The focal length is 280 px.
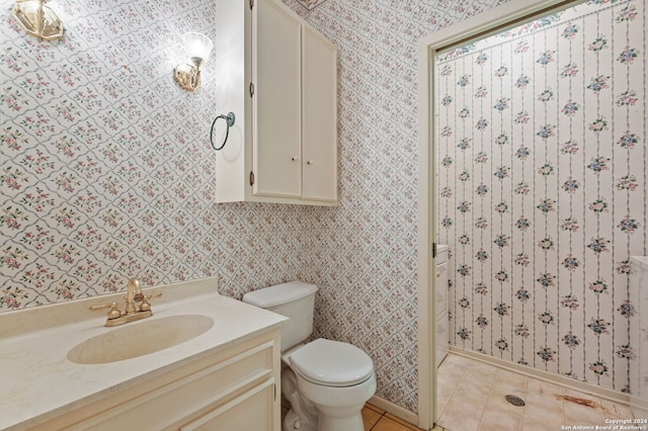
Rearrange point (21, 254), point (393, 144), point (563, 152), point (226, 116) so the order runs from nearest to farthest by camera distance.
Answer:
1. point (21, 254)
2. point (226, 116)
3. point (393, 144)
4. point (563, 152)

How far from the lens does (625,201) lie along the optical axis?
179cm

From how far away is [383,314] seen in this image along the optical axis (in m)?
1.72

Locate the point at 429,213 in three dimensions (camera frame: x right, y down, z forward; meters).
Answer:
(0.58, -0.01, 1.54)

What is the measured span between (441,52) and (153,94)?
4.92 ft

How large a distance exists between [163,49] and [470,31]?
58.7 inches

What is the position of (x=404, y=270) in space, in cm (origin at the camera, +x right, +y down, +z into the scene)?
(47, 32, 164)

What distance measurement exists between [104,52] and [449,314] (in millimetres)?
2849

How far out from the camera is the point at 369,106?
1.79m

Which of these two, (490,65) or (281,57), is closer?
(281,57)

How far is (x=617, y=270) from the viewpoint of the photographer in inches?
71.2

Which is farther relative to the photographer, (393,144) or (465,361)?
(465,361)

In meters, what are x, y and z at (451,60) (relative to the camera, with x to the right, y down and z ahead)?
(1.13, -1.38, 2.49)

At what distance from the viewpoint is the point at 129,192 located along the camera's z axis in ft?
3.92

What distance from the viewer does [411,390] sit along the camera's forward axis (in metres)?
1.60

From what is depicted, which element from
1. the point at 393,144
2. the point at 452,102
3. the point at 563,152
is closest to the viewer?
the point at 393,144

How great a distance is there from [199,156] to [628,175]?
2.59 m

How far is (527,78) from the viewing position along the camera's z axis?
6.97 ft

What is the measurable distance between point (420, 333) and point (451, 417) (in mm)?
591

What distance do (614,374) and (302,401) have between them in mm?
2010

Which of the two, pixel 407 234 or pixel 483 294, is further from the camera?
pixel 483 294

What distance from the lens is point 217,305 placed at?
1321mm

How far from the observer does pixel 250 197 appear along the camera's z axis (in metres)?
1.36
